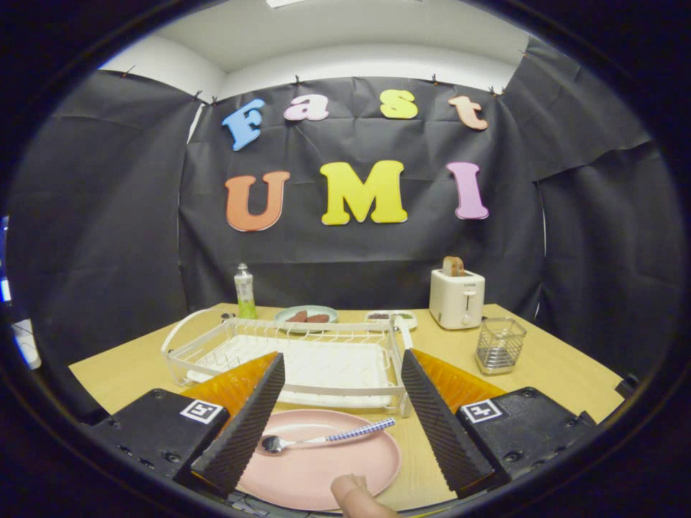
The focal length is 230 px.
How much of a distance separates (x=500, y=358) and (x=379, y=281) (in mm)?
657

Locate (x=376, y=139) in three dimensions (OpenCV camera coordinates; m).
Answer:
(0.140, -0.632, 0.932)

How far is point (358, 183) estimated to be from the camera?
0.953 meters

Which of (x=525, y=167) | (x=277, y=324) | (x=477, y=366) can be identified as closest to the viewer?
(x=477, y=366)

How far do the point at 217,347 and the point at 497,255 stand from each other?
1.115 m

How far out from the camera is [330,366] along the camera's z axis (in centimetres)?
40.3

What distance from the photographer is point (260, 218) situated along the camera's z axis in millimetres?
969

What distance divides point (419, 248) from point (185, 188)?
1170 mm

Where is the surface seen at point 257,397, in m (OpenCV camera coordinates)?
(-0.042, 0.074, 0.084)

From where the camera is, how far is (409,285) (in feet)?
3.073

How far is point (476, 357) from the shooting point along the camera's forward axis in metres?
0.387

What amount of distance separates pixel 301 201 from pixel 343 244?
286mm

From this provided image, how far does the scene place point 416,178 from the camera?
929 mm

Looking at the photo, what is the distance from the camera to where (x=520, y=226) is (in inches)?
33.36

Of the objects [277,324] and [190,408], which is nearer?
[190,408]

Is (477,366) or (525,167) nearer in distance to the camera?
(477,366)

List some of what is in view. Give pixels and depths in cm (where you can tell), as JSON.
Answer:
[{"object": "wire basket", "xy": [501, 345]}, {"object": "green bottle", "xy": [245, 291], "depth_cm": 67.7}, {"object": "wooden table", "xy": [555, 374]}, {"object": "spoon", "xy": [324, 436], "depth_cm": 19.5}, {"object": "toaster", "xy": [457, 296], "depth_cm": 57.5}, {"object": "white dish rack", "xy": [296, 352], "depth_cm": 46.1}]

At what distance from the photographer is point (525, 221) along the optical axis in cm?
83.8
